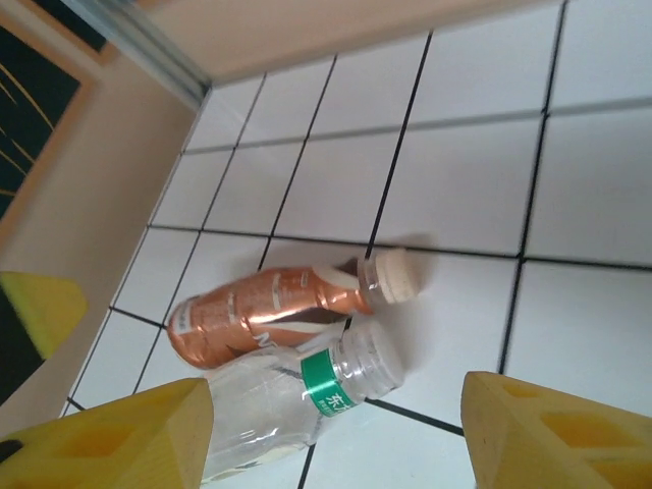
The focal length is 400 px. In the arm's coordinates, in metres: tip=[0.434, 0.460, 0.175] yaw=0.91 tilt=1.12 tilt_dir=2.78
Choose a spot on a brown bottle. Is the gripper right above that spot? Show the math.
Brown bottle: pixel (277, 306)
Spot straight below the gripper: (489, 451)
Gap right in the image ≈ -0.094 m
Gap up in the image ≈ 0.082 m
Image right, in the arm's axes = (cos(yaw), sin(yaw)) = (cos(0.91), sin(0.91)) = (0.614, 0.790)
Image up, in the arm's axes = (-sin(yaw), cos(yaw)) = (-0.790, 0.614)
Move = gap right × image right + gap up × image up = -0.094 × (0.614, 0.790) + 0.082 × (-0.790, 0.614) = (-0.122, -0.024) m
Goal = tip + move = (0.434, 0.460) + (-0.122, -0.024) = (0.312, 0.436) m
Distance to move = √((-0.122)² + (-0.024)²) = 0.124 m
Lined up (within 0.02 m)? 0.124 ≥ 0.02, so no
